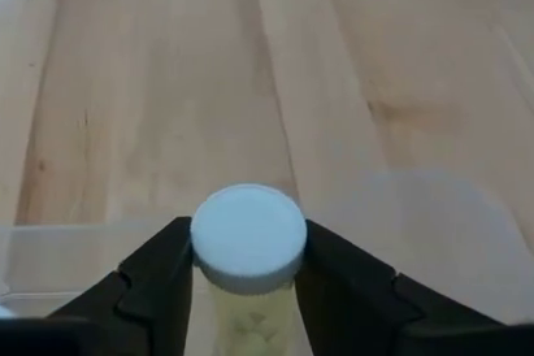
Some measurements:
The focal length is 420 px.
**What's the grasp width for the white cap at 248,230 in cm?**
2.5 centimeters.

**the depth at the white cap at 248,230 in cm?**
9.6 centimeters.

